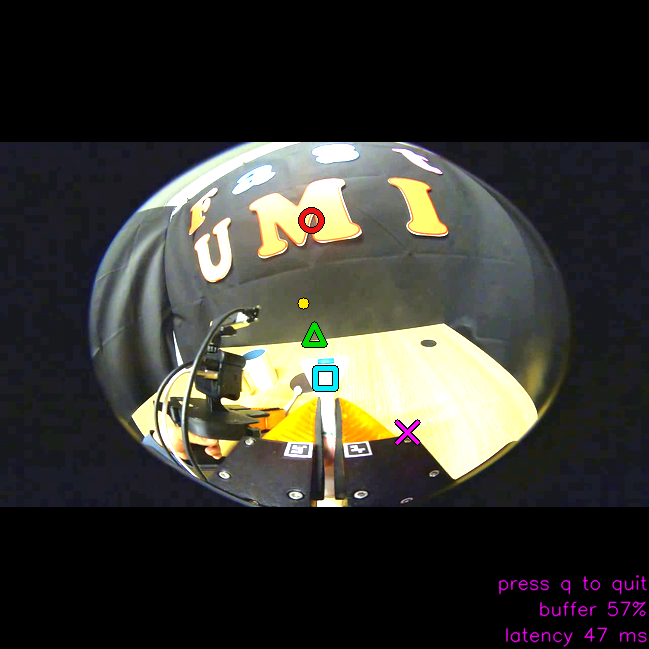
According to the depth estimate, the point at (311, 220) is 38.1 centimeters from the camera.
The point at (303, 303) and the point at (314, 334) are 13.6 centimeters apart.
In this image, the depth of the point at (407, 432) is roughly 17.1 centimeters.
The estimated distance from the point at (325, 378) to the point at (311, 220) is 48.9 centimeters.
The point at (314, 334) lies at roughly 59.2 centimeters from the camera.
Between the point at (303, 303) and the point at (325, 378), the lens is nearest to the point at (325, 378).
